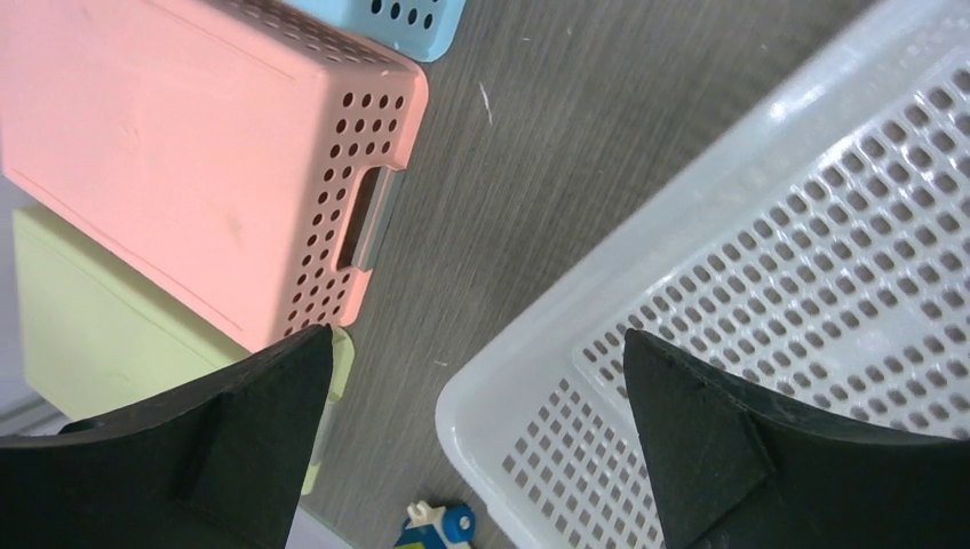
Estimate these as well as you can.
Operator: In which direction and by how much should the end effector translate sideways to align with the pink basket near (211,120)? A rough figure will do. Tell me briefly.
Robot: 152 mm left, roughly.
Operator: Going 60 mm along the direction the fingers point: short of the white basket near (786,263) still? True or false?
Robot: True.
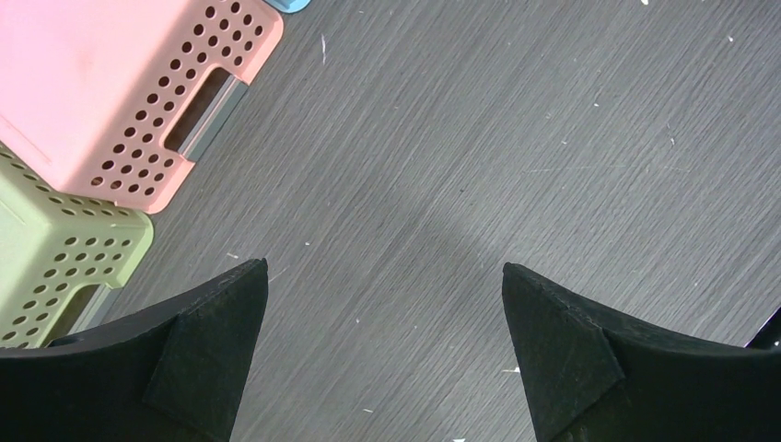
Operator: In which direction and by how much should the end effector translate sideways to align with the pink basket near (112,63)? A rough figure will do. Tell me briefly.
Robot: 183 mm left, roughly.
Operator: Going 100 mm along the direction the fingers point: short of the pink basket near (112,63) still? True or false?
Robot: True.
